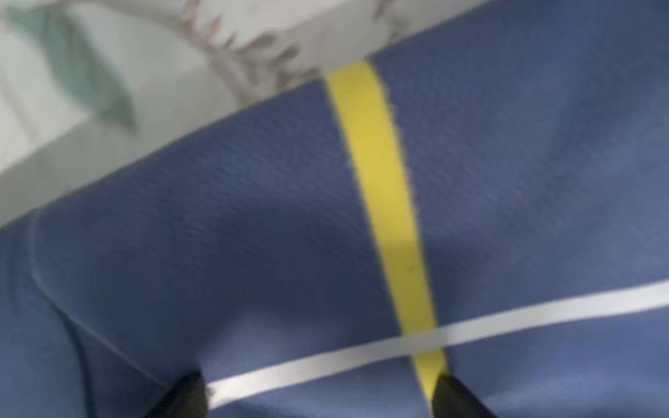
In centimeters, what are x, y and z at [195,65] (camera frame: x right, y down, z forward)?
(-4.0, -3.9, 9.0)

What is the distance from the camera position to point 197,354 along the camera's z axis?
3.33 inches

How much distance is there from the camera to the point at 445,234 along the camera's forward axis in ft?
0.266

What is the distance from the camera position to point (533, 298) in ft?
0.286

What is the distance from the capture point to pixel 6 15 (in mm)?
86

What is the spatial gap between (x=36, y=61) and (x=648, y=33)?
15.4cm

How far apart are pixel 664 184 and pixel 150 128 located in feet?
0.445

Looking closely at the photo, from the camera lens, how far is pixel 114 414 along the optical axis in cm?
8.8

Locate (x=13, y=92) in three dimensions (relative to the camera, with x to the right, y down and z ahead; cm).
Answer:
(-9.5, -3.2, 8.9)

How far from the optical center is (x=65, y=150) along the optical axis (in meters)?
0.092

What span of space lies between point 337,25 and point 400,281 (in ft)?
0.225

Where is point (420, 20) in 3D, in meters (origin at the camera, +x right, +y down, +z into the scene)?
(0.024, -0.049, 0.089)

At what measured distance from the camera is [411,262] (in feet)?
0.272

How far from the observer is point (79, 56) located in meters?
0.088

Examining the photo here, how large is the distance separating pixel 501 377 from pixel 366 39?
0.099 metres

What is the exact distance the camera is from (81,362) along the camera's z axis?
85mm

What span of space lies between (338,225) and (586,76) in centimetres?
6.4

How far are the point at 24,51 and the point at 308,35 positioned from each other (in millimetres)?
82
